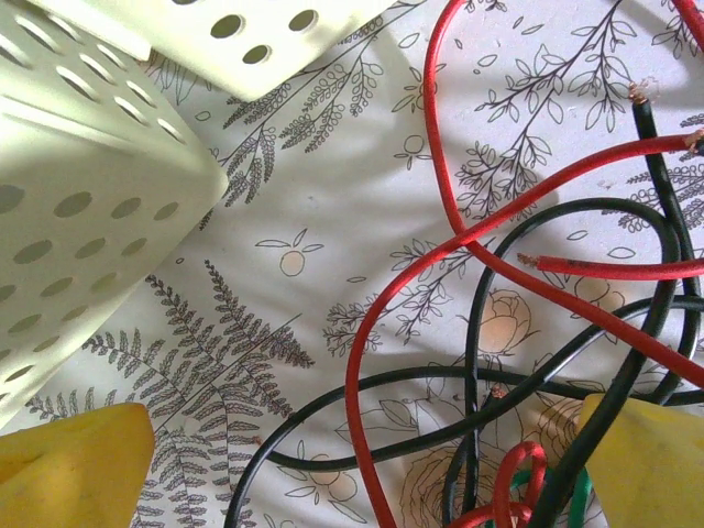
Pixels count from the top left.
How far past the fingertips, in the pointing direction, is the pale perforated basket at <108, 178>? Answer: 0.8 inches.
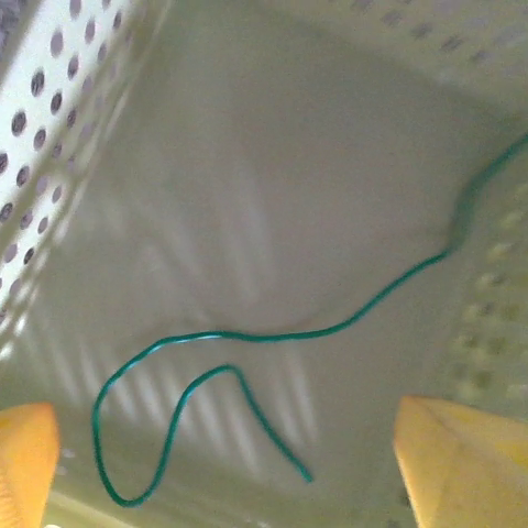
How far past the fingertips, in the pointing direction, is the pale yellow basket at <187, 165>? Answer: 5.5 inches.
